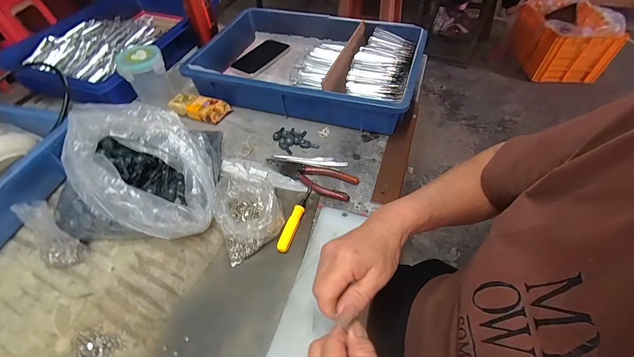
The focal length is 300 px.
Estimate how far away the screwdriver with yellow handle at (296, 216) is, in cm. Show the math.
Edge pixels: (310, 186), (280, 253)
Physical size across the view ≈ 10.4 cm
Apparent size = √((310 - 280)² + (253 - 186)²) = 73 px
Depth = focal length × physical size / apparent size = 300 × 10.4 / 73 = 42.7 cm
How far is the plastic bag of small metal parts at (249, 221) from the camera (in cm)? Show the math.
Edge pixels: (234, 175), (234, 266)
Physical size across the view ≈ 12.9 cm
Apparent size = 266 - 175 = 91 px
Depth = focal length × physical size / apparent size = 300 × 12.9 / 91 = 42.5 cm
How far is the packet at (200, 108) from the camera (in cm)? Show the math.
Edge pixels: (170, 100), (228, 113)
Physical size across the view ≈ 11.8 cm
Apparent size = √((228 - 170)² + (113 - 100)²) = 59 px
Depth = focal length × physical size / apparent size = 300 × 11.8 / 59 = 60.0 cm
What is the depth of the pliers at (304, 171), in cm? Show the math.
Edge pixels: (265, 159), (357, 184)
Physical size across the view ≈ 15.2 cm
Apparent size = √((357 - 265)² + (184 - 159)²) = 95 px
Depth = focal length × physical size / apparent size = 300 × 15.2 / 95 = 48.0 cm
